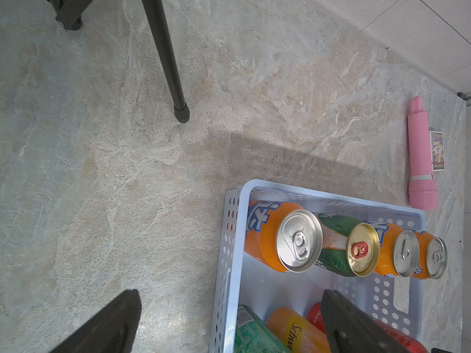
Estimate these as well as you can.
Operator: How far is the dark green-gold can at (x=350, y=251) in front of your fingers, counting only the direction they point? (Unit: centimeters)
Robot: 9.3 centimeters
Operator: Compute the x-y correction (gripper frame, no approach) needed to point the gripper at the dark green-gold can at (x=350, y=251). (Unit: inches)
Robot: 4.9 inches to the right, 2.5 inches down
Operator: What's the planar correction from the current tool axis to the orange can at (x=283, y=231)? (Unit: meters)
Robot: 0.047 meters to the right, 0.026 meters down
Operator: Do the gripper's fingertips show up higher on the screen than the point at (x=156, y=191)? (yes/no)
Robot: no
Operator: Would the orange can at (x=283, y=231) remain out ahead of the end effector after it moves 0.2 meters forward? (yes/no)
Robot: no
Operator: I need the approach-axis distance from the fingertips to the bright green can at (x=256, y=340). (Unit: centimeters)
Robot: 5.3 centimeters
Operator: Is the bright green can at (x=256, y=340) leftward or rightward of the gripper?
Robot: right
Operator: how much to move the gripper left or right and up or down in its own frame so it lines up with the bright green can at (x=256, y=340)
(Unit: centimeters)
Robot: 2.6 centimeters to the right, 13.9 centimeters down
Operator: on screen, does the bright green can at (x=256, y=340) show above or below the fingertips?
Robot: below
